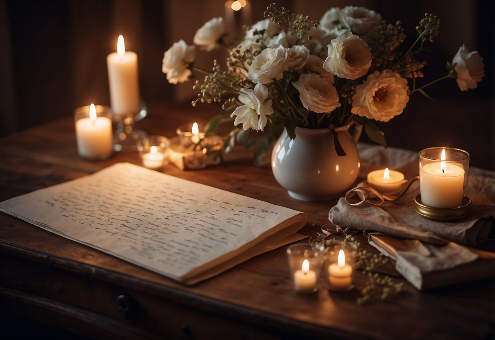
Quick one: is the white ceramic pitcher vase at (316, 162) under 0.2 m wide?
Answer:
Yes.
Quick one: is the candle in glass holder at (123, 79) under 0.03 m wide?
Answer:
No.
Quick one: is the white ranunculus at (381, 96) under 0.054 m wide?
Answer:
No.
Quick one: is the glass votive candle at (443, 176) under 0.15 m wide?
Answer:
Yes.
